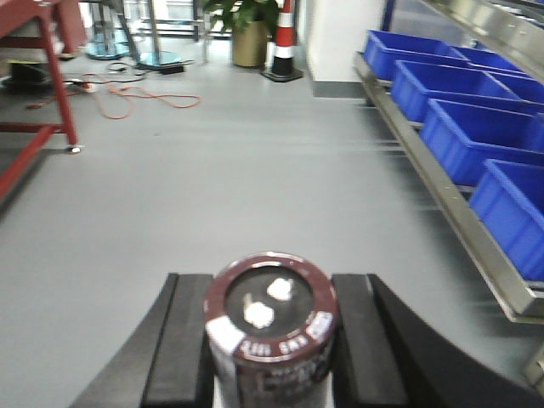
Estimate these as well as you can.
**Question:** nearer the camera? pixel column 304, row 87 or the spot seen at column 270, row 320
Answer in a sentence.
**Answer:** That's the spot seen at column 270, row 320.

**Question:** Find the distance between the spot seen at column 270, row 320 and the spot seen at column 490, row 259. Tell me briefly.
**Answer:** Straight line: 1.33 metres.

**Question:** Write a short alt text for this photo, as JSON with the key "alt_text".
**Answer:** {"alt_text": "A dark gripper with a shiny, rounded reddish object between its jaws, above a grey floor with blue bins on the right and a red frame on the left."}

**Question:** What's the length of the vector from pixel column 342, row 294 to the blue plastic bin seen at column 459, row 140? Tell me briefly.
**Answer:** About 1.47 metres, straight-line.

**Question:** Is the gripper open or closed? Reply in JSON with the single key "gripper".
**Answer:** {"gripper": "closed"}

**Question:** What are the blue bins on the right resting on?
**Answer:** A long metal rack

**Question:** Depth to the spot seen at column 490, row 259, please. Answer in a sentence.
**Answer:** The spot seen at column 490, row 259 sits about 1.25 metres away.

